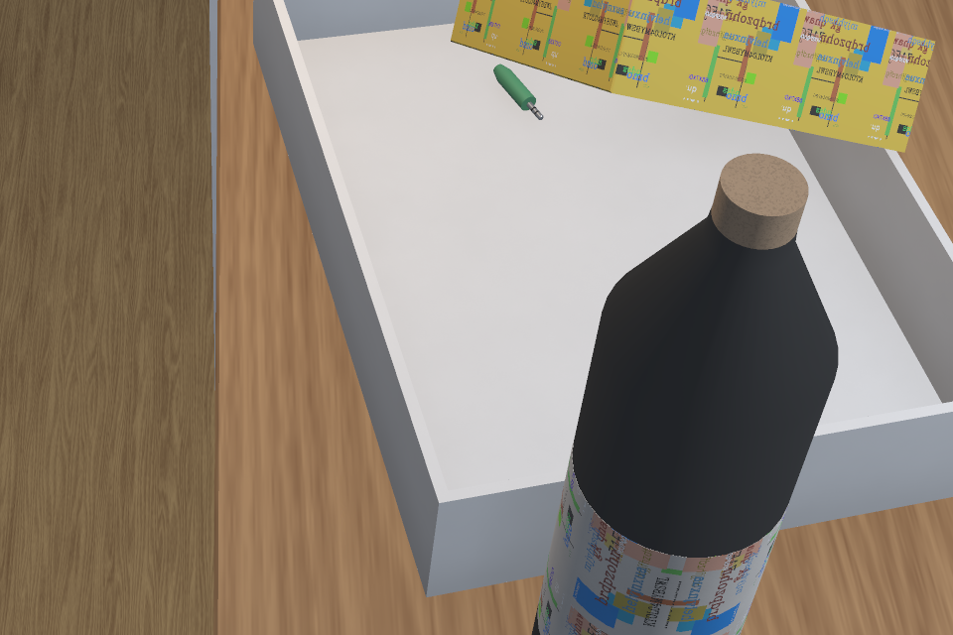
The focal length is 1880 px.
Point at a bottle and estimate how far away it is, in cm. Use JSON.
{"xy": [693, 422], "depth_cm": 65.7}
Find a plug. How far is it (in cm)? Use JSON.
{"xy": [516, 89], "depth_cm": 109.8}
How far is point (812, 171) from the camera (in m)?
1.089
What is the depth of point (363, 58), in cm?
111.8
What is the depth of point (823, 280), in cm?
103.2
